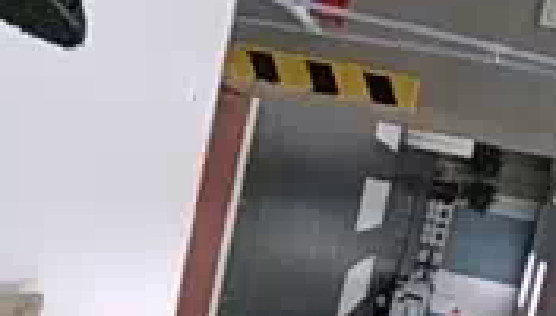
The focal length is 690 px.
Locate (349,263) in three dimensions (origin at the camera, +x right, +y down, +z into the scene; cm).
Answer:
(71.5, 105.6, 672.4)

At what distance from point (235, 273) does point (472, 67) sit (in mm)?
1837

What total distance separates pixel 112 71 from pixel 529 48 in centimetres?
176.9

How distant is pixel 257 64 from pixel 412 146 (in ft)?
24.779

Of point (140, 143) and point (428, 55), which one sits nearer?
point (140, 143)

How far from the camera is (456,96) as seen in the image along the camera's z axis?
2012mm

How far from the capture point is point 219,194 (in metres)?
2.960

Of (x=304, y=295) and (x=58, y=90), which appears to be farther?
(x=304, y=295)

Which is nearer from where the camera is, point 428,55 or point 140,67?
point 140,67

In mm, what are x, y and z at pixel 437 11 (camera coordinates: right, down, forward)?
(478, -435, 2040)

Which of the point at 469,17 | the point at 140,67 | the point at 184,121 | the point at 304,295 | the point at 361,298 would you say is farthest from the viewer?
the point at 361,298

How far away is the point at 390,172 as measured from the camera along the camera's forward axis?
8.243 metres

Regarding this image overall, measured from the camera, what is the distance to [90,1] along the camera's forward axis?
0.387 metres

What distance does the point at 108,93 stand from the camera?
1.378 ft

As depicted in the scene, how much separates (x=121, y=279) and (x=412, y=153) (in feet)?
31.614

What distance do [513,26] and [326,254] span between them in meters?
3.803

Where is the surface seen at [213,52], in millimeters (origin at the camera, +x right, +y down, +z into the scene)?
(-47, -79, 541)

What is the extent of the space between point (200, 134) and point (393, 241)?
9.678 meters

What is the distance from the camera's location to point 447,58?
201.0cm

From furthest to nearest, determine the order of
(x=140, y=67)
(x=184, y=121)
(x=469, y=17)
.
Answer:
1. (x=469, y=17)
2. (x=184, y=121)
3. (x=140, y=67)

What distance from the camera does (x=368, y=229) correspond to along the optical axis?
745.2 cm

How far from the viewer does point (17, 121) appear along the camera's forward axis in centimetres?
34.8

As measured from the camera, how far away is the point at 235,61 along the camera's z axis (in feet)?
7.300
